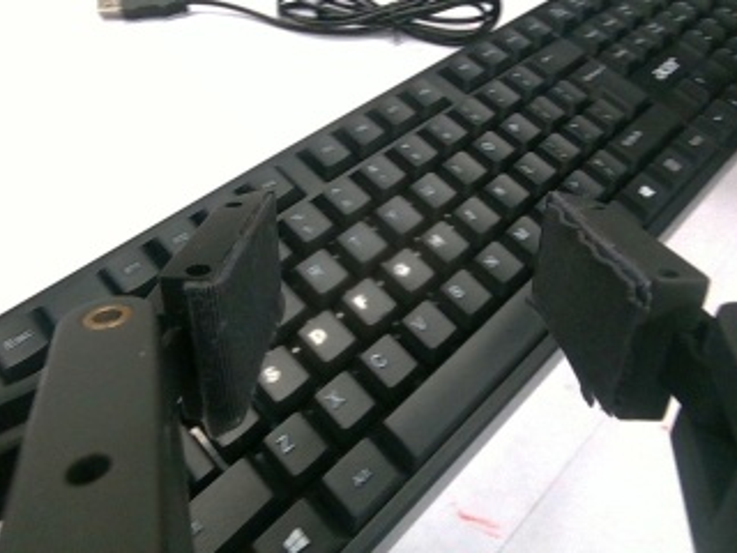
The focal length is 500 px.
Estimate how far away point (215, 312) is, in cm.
7.8
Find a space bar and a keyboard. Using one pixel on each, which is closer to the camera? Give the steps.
Space bar: pixel (420, 422), depth ≈ 15.0 cm
Keyboard: pixel (606, 97), depth ≈ 23.8 cm
Compare the depths: 15.0 < 23.8
Closer to the camera: space bar
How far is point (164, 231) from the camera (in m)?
0.171
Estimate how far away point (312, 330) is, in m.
0.160
